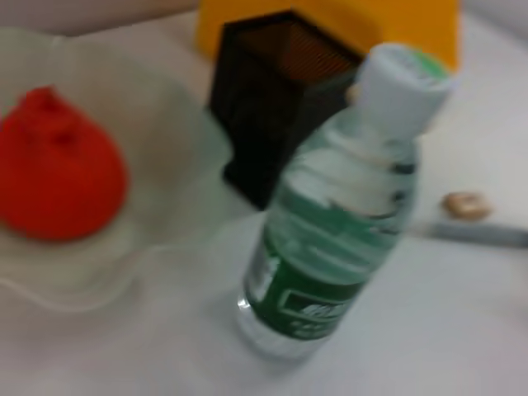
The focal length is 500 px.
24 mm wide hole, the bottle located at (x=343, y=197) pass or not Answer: no
